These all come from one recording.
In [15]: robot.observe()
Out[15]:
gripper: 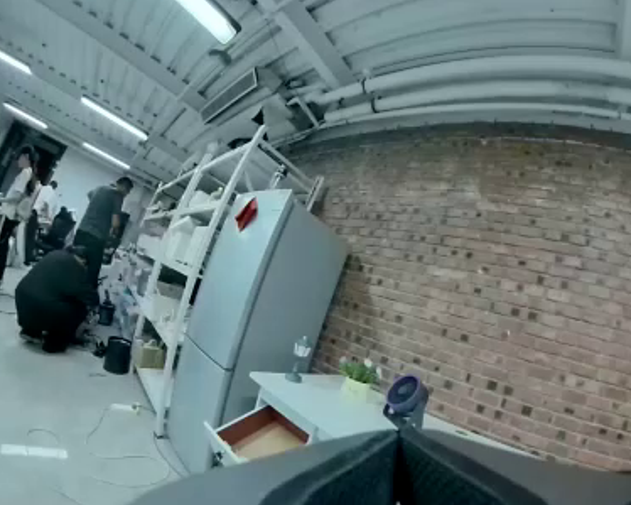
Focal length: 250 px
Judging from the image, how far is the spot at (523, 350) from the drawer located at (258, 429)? 118 cm
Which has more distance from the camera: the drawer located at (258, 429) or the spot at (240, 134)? the spot at (240, 134)
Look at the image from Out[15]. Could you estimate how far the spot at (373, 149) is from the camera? 193 cm
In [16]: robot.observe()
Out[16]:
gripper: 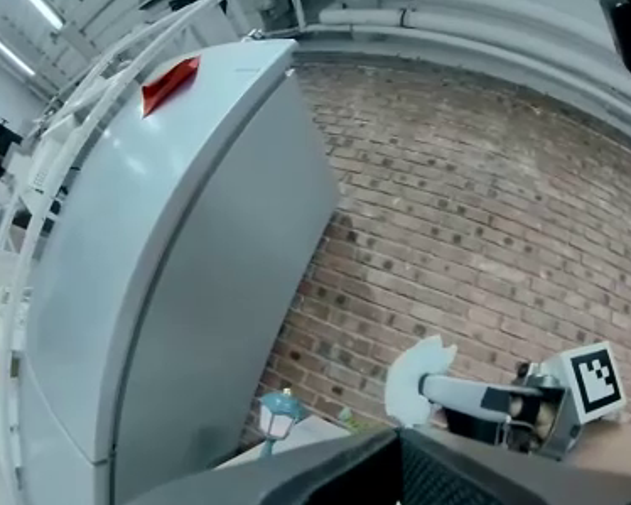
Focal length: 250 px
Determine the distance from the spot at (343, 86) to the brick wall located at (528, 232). 116 cm
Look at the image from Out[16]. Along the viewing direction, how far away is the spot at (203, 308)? 53 cm
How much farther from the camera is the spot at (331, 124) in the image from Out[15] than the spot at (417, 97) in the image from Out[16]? 101 cm
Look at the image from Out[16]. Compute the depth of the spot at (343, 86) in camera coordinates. 130 cm
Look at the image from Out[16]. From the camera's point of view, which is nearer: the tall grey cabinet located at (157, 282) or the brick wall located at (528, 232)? the tall grey cabinet
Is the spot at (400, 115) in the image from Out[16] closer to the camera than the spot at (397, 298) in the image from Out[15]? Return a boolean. true
